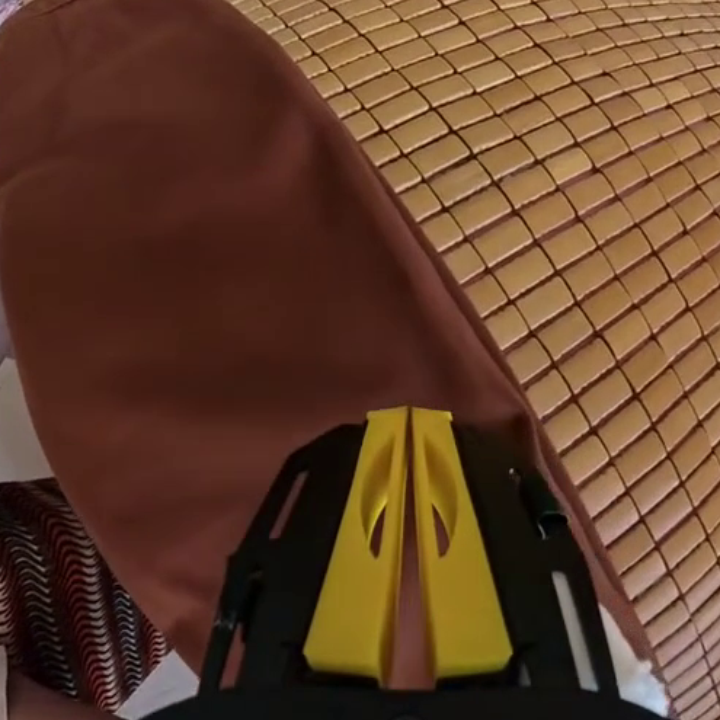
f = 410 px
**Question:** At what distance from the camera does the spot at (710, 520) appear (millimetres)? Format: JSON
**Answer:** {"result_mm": 206}

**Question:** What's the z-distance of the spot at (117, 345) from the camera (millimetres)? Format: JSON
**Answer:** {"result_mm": 238}

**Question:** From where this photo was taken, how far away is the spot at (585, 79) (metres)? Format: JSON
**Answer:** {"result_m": 0.262}

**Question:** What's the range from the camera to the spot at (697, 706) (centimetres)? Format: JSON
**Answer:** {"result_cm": 17.5}

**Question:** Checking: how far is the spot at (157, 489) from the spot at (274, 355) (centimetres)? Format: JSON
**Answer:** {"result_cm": 10.9}

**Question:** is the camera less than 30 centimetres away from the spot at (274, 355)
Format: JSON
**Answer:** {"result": true}

